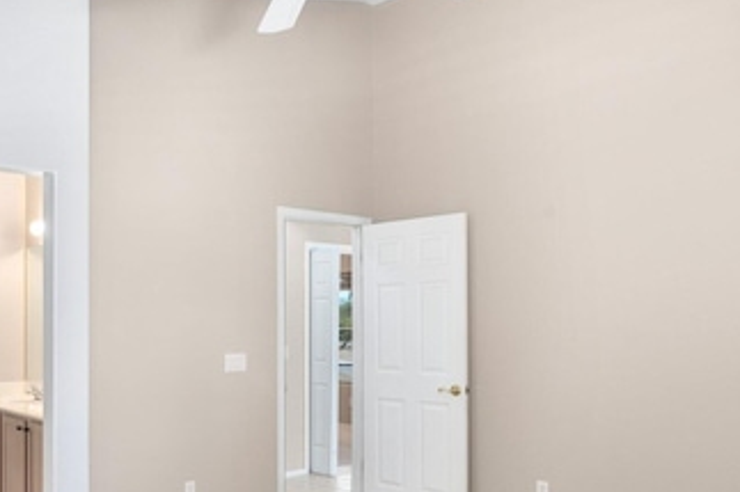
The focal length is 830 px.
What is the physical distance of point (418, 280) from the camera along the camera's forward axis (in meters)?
5.29

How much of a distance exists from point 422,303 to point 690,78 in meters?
1.90

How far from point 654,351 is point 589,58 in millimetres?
1567

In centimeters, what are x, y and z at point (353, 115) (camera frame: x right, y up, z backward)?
(-12, 85, -558)

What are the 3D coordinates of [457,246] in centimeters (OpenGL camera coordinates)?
(50, -1, -509)

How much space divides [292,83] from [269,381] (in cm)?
185

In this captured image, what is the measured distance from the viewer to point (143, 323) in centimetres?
437

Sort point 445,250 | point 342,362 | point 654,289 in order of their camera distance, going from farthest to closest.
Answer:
point 342,362 → point 445,250 → point 654,289

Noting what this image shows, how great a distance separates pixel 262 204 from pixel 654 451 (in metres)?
2.51

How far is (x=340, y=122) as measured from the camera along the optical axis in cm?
549

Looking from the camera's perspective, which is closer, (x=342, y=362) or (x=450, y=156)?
(x=450, y=156)

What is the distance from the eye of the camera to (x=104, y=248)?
4.25 meters

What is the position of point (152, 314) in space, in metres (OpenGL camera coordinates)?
(-1.19, -0.37, -4.41)

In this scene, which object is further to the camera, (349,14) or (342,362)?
(342,362)

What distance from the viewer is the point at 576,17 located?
473 centimetres

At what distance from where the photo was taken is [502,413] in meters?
4.91

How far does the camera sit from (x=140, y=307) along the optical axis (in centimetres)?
436

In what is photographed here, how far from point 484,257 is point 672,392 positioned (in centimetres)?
130

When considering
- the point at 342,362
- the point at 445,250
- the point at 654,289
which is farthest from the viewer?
the point at 342,362

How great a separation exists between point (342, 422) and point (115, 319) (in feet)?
16.9

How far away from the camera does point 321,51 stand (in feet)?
17.7

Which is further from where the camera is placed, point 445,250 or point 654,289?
point 445,250

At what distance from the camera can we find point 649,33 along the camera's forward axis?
4.45 meters
